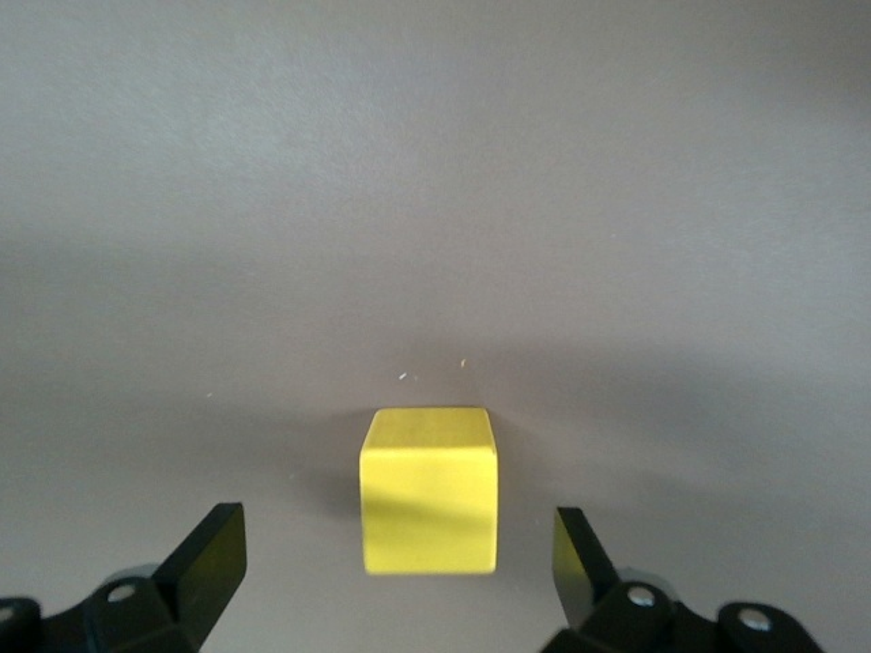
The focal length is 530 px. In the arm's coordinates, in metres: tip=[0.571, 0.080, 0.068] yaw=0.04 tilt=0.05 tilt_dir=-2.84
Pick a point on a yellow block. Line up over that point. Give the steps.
Yellow block: pixel (428, 459)
Spot straight below the gripper: (409, 494)
Offset right in the image: about 0.007 m
Offset up in the image: about 0.013 m
Image right, in the arm's axes = (cos(yaw), sin(yaw)) = (cos(0.04), sin(0.04)) = (0.999, 0.040)
Image up, in the arm's axes = (-sin(yaw), cos(yaw)) = (-0.040, 0.999)
Move = offset right * image right + offset up * image up = 0.007 * (0.999, 0.040) + 0.013 * (-0.040, 0.999) = (0.006, 0.013) m
Target = tip + move = (0.571, 0.080) + (0.006, 0.013) = (0.577, 0.093) m
Distance to move = sqrt(0.006^2 + 0.013^2) = 0.014 m
Lined up before moving (within 0.02 m)? 0.014 < 0.02, so yes
